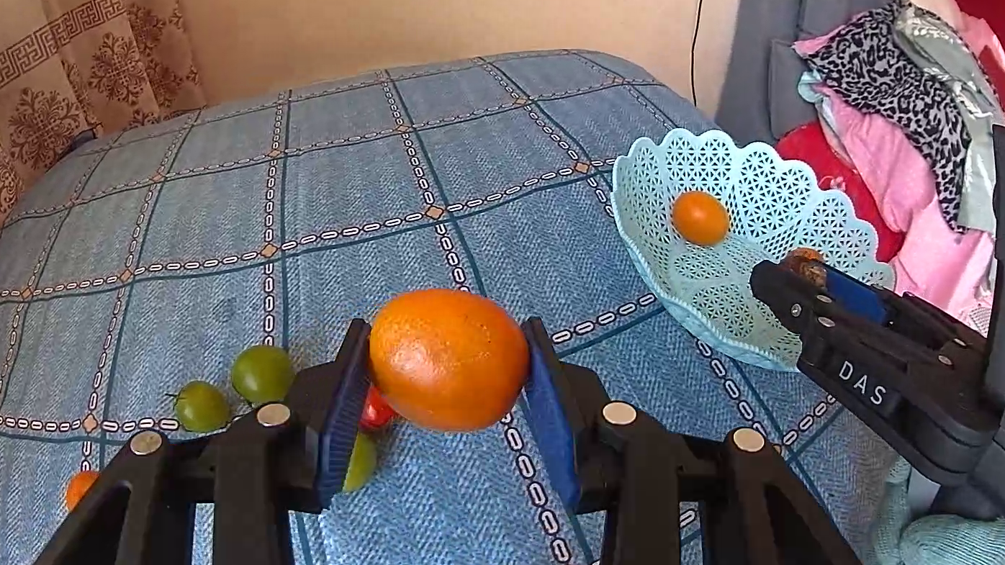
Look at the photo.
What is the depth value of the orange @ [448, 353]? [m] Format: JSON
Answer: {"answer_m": 0.095}
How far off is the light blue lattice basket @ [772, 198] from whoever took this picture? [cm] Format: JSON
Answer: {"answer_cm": 28.3}
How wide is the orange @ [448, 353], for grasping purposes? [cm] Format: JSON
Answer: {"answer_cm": 3.7}
